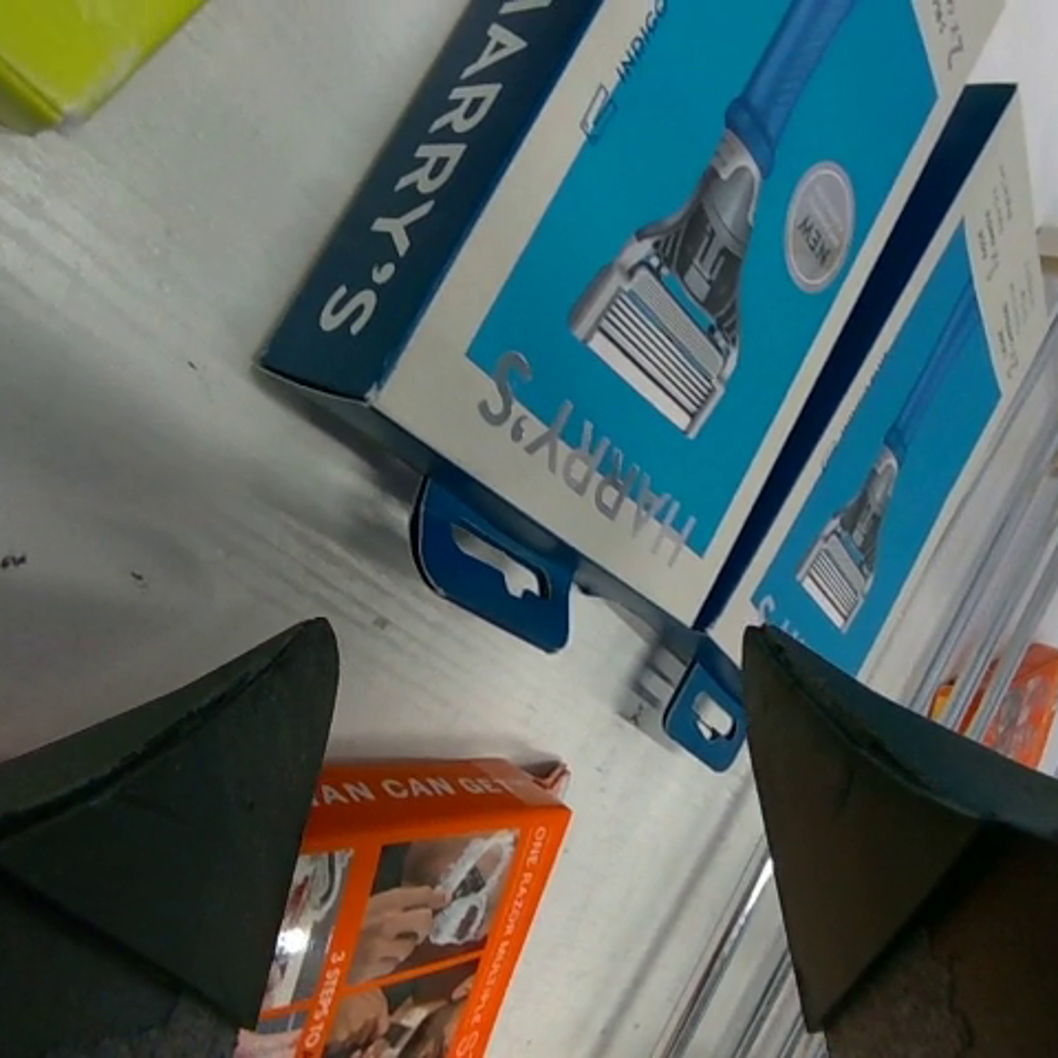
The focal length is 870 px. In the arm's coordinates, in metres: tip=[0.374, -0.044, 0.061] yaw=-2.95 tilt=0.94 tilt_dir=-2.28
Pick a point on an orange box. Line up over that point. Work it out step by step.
Orange box: at (411, 904)
Going straight down, the gripper lands at: (473, 606)
Gap right in the image ≈ -0.015 m
Gap up in the image ≈ -0.063 m
Image right, in the arm's axes = (cos(yaw), sin(yaw)) = (cos(-2.95), sin(-2.95)) = (-0.982, -0.190)
Image up, in the arm's axes = (-sin(yaw), cos(yaw)) = (0.190, -0.982)
Move = gap right · image right + gap up · image up = -0.015 · (-0.982, -0.190) + (-0.063) · (0.190, -0.982) = (0.003, 0.065) m
Goal = tip + move = (0.374, -0.044) + (0.003, 0.065) = (0.377, 0.021) m
Length of the move = √(0.003² + 0.065²) = 0.065 m
Lined up before the move (within 0.02 m)? 0.065 ≥ 0.02, so no
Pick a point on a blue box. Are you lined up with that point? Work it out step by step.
Blue box: at (664, 265)
Going straight down, the gripper lands at: (473, 606)
Gap right in the image ≈ 0.042 m
Gap up in the image ≈ 0.059 m
Image right, in the arm's axes = (cos(yaw), sin(yaw)) = (cos(-2.95), sin(-2.95)) = (-0.982, -0.190)
Image up, in the arm's axes = (-sin(yaw), cos(yaw)) = (0.190, -0.982)
Move = gap right · image right + gap up · image up = 0.042 · (-0.982, -0.190) + 0.059 · (0.190, -0.982) = (-0.030, -0.066) m
Goal = tip + move = (0.374, -0.044) + (-0.030, -0.066) = (0.344, -0.110) m
Length of the move = √((-0.030)² + (-0.066)²) = 0.072 m
Lined up (within 0.02 m)? 0.072 ≥ 0.02, so no
